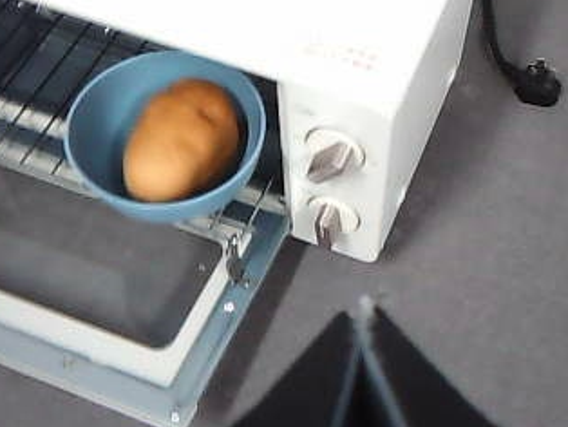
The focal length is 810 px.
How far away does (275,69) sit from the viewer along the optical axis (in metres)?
0.44

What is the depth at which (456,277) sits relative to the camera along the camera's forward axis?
1.964 feet

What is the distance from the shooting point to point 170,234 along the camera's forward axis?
0.62m

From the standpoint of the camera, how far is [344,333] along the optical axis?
0.12m

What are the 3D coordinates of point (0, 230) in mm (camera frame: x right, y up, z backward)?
(-207, -12, -629)

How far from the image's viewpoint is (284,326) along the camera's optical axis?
0.58 m

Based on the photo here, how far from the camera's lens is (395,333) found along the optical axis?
124 mm

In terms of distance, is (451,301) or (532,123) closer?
(451,301)

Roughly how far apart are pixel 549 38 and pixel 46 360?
496 mm

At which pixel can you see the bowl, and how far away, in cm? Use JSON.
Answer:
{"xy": [98, 129], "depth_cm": 52.4}

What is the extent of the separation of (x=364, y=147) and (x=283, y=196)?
13.7cm

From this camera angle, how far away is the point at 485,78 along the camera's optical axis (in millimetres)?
693

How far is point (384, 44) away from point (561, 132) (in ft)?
0.92

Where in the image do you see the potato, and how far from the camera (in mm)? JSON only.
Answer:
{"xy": [181, 140], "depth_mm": 488}

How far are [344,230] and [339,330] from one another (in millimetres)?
428

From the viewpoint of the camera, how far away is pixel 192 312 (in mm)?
542

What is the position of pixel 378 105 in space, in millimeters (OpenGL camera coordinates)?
(50, 57, -426)

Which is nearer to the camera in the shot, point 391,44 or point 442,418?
point 442,418
